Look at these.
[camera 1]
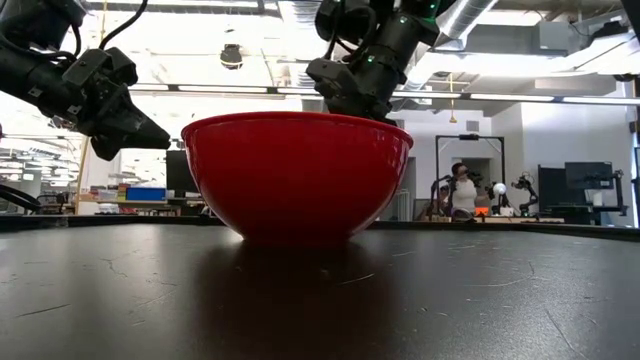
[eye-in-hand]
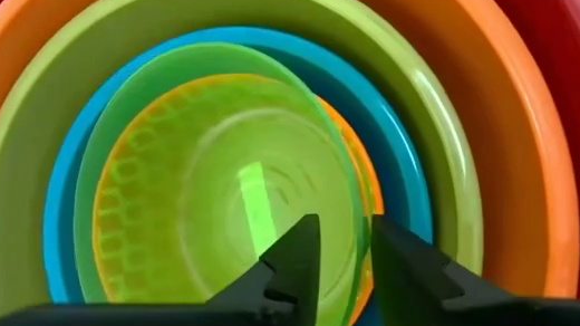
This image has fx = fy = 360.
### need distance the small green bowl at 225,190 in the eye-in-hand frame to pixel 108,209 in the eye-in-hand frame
Around 4.3 cm, point to point.

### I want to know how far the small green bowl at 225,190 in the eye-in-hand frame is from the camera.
About 14.2 cm from the camera.

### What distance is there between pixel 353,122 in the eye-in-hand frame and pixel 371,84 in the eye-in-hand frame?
Straight line: 1.4 cm.

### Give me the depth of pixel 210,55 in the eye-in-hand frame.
Roughly 12.5 cm from the viewpoint.

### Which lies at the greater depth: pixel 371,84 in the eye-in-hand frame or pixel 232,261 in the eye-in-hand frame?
It would be pixel 232,261 in the eye-in-hand frame.

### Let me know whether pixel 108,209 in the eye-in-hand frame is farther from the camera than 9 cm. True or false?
True.

